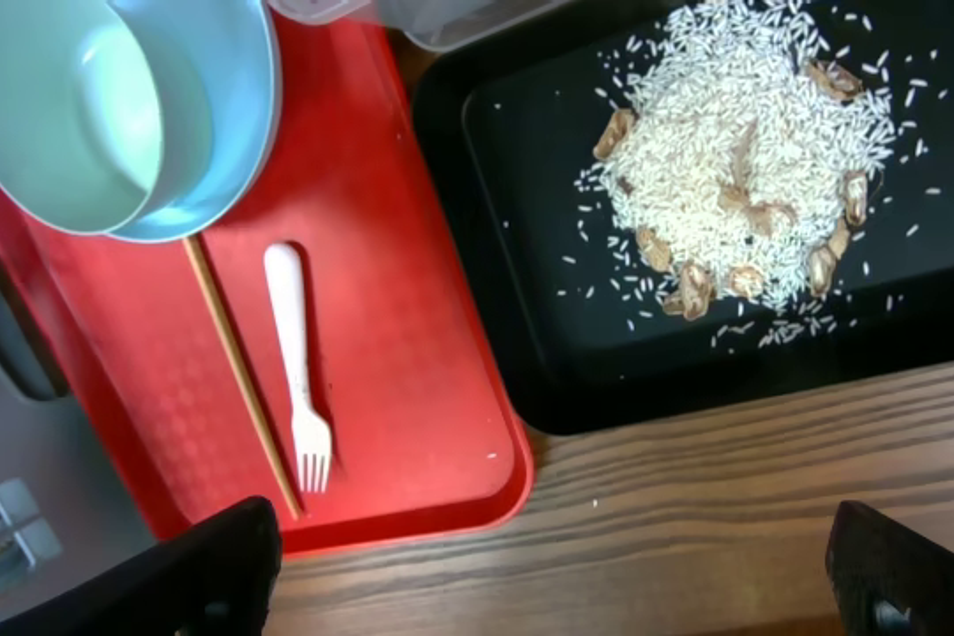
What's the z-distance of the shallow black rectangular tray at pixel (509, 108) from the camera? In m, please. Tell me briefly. About 0.282 m from the camera.
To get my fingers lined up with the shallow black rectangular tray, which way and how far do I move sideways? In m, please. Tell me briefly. Probably 0.023 m left.
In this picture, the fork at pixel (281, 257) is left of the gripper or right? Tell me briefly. left
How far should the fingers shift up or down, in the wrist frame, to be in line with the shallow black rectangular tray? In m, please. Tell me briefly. Around 0.047 m up, I think.
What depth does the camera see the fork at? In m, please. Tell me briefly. That's 0.325 m.
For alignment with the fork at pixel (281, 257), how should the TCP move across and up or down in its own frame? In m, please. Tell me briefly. Move 0.156 m left and 0.033 m down.
